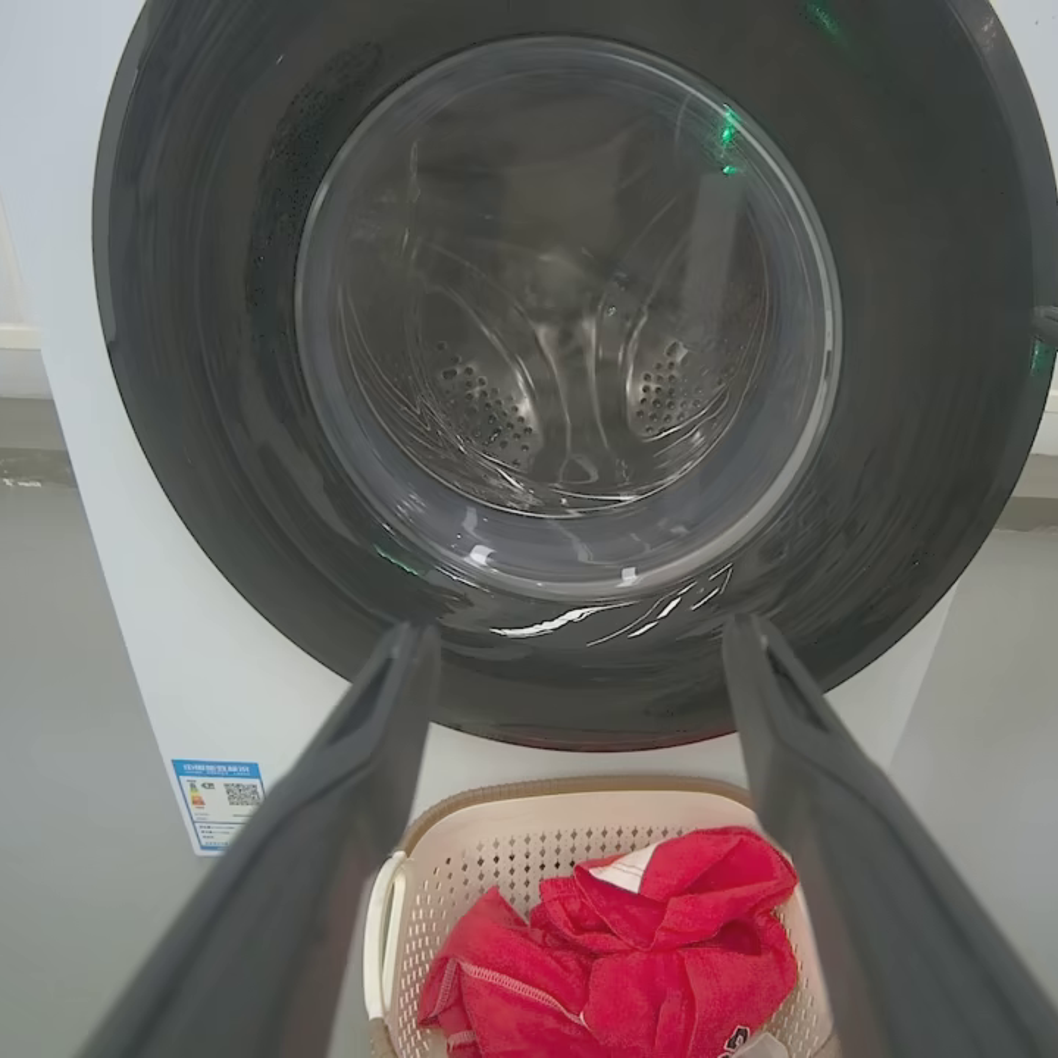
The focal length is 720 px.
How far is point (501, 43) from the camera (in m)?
0.34
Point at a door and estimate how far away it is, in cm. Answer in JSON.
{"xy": [945, 294], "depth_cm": 37.2}
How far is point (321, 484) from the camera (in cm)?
44.6
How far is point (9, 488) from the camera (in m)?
1.27
